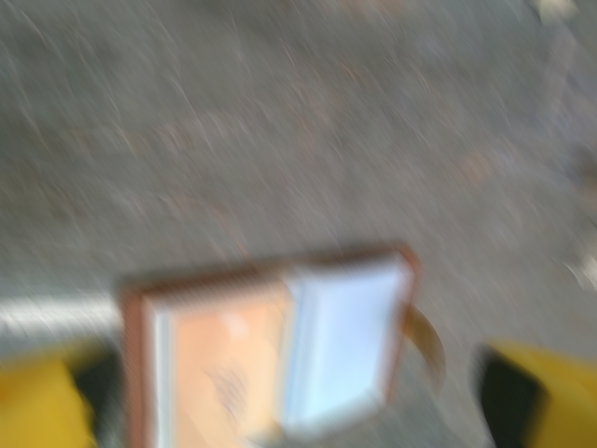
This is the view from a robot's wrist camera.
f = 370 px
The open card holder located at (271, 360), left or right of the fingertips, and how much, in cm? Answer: left: 1.3
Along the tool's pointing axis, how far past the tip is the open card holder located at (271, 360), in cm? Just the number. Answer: 6.0
